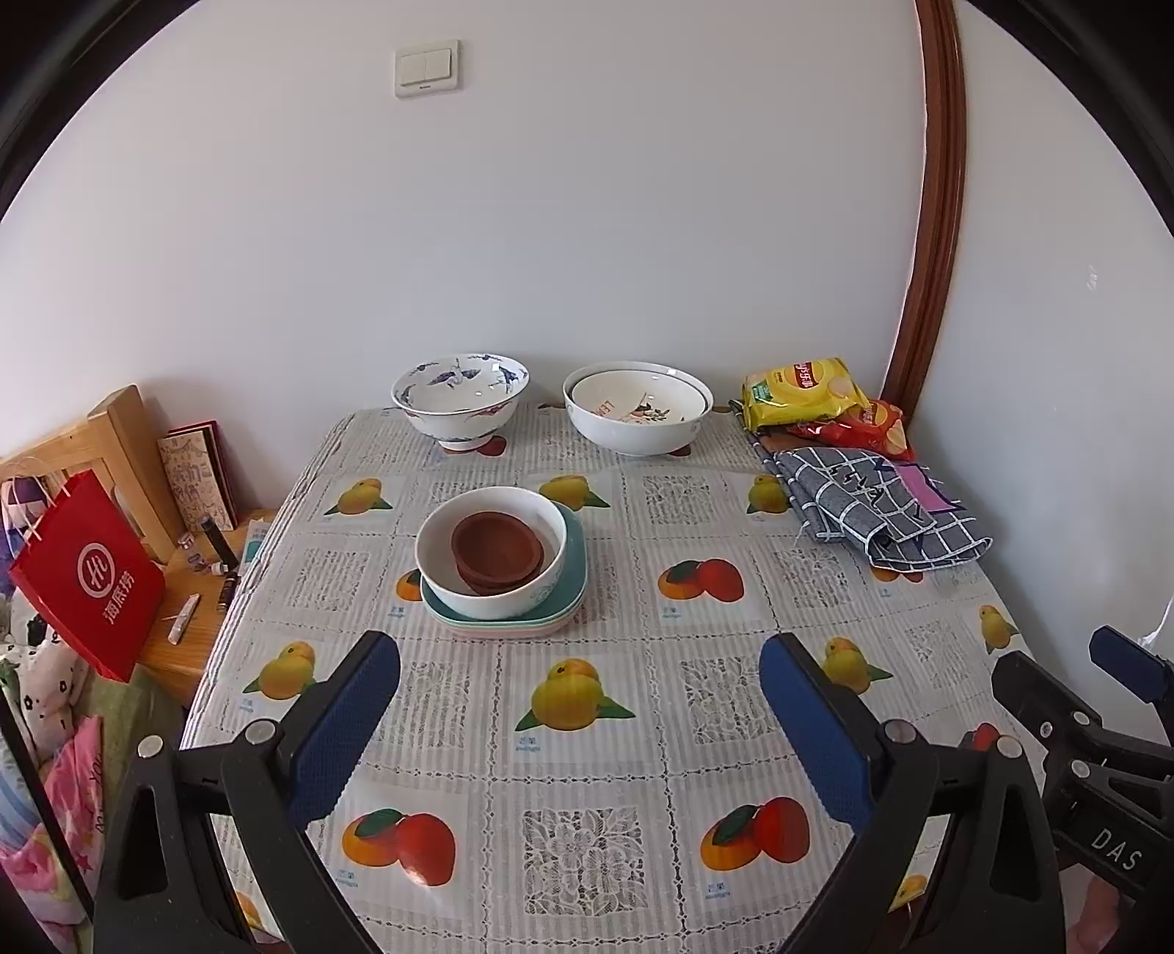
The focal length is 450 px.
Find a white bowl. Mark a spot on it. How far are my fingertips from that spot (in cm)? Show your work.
Where the fingertips would meet: pixel (578, 629), depth ≈ 13.1 cm
White bowl: pixel (499, 603), depth ≈ 31.6 cm
Ahead = object depth - fingertip depth = 31.6 - 13.1 = 18.5 cm
Right of the fingertips ≈ -5.7 cm
Down from the fingertips ≈ 3.1 cm
Total distance = √(ahead² + right² + down²) = √(18.5² + (-5.7)² + 3.1²) = 19.6 cm
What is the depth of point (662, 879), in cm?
21.6
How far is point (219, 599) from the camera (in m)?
0.558
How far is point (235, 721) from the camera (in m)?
0.269
